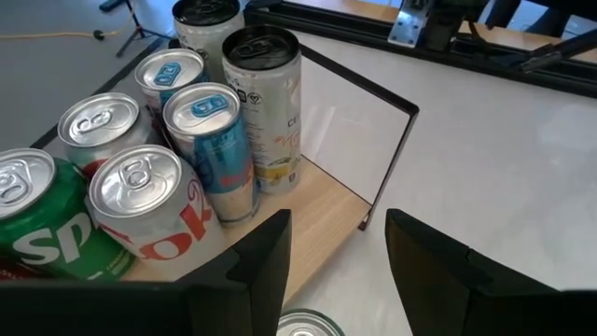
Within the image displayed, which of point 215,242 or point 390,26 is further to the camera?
point 390,26

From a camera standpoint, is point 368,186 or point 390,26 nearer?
point 368,186

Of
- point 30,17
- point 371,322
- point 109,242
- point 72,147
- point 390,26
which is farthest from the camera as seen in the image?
point 30,17

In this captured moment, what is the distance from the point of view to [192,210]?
0.19 meters

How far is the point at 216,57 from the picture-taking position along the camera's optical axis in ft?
0.80

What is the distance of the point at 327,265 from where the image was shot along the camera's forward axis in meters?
0.32

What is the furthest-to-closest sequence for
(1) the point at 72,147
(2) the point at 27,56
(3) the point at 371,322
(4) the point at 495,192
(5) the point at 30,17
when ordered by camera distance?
(5) the point at 30,17
(2) the point at 27,56
(4) the point at 495,192
(3) the point at 371,322
(1) the point at 72,147

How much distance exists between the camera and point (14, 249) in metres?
0.18

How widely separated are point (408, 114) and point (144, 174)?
175mm

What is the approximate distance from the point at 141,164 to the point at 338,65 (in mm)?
154

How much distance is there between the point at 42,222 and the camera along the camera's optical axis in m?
0.18

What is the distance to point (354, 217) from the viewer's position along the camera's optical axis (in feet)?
1.00

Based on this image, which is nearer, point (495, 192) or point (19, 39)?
point (495, 192)

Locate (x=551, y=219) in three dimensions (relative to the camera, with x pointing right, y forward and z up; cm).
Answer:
(29.8, 35.5, -5.8)

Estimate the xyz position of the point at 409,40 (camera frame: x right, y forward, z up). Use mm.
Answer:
(198, 545, 237)

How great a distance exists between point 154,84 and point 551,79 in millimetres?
594

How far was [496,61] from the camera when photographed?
1.677ft

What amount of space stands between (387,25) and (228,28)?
0.45m

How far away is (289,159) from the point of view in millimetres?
277

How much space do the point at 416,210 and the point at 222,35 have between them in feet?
0.92

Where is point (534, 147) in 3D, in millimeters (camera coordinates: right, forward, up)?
(331, 423, 34)

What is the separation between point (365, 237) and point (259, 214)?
123 mm

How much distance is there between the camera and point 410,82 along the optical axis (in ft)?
1.65
